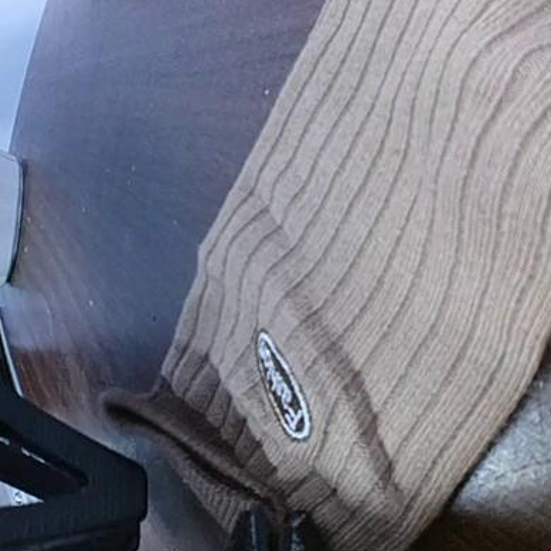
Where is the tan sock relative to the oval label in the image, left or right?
right

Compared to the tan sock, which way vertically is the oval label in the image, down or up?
down

